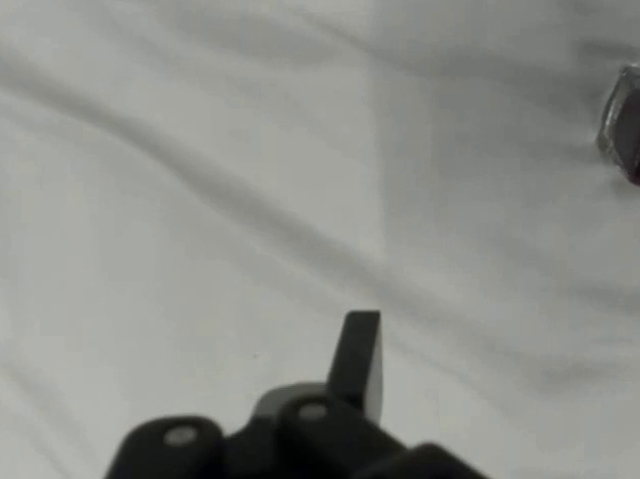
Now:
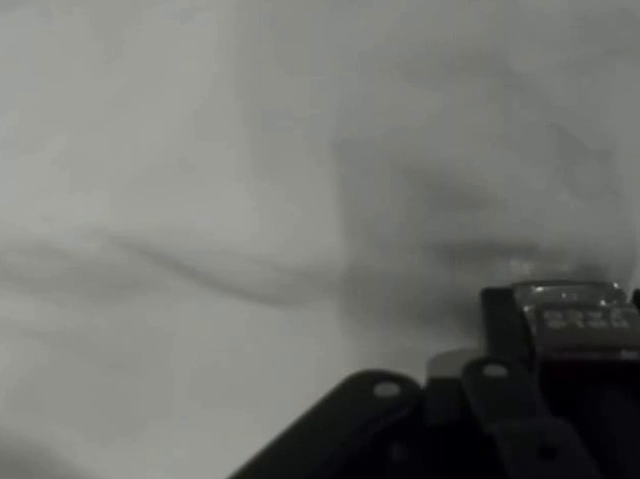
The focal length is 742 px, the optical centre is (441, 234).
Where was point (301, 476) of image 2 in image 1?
on the gripper
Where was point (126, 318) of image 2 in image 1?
[310, 80]
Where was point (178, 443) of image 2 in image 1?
[338, 183]
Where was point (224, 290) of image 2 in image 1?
[386, 64]
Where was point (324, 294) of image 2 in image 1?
[461, 74]
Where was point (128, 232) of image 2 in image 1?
[318, 11]
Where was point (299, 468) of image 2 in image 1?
on the gripper
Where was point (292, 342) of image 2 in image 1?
[433, 110]
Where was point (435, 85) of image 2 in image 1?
out of view
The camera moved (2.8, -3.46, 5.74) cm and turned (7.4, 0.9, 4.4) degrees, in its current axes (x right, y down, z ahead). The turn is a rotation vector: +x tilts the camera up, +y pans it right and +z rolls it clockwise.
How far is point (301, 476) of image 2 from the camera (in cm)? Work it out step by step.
Same point in image 1: it moves with the camera, so can't triangulate
Depth by eye: about 9.8 cm
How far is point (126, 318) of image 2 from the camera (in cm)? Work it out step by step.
Same point in image 1: (310, 80)
Lens distortion: small
With the camera's turn undone = (310, 80) rotated by (-7.4, -0.9, -4.4) degrees = (293, 188)
Disparity in x = 293 - 126 = 167 px
Pixels from centre = 293 - 441 = -148 px
Depth = (focal length * move right - pixels from centre * move ahead) / disparity = (742 * 2.8 - (-148) * 5.74) / 167 = (2077.6 - (-849.52)) / 167 = 2927.12 / 167 = 17.5 cm
